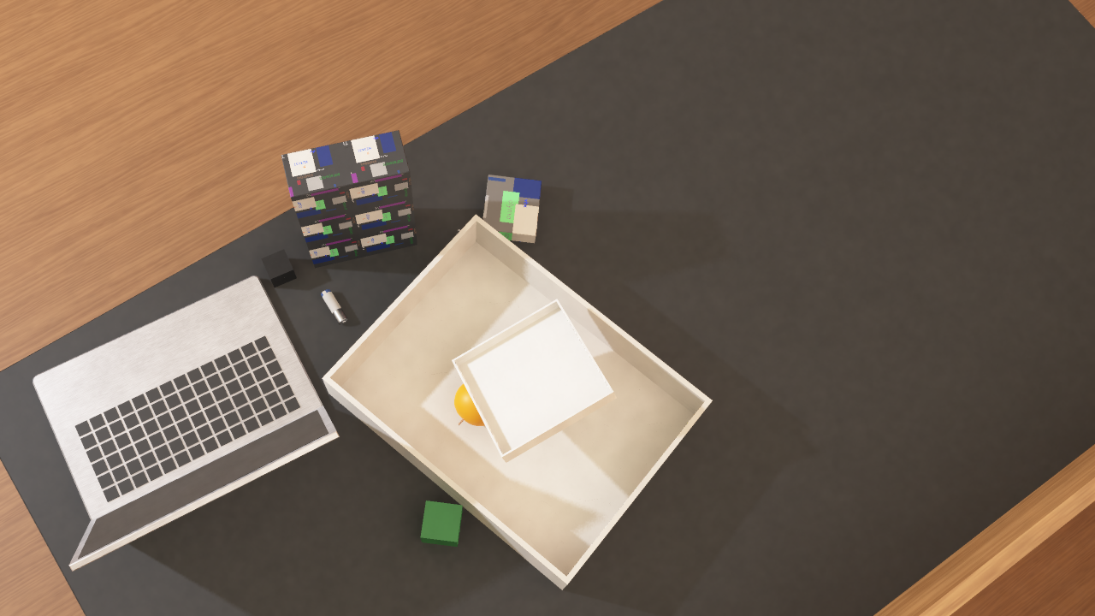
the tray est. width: 0.16m
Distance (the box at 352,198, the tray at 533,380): 0.32m
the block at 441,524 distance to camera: 1.38m
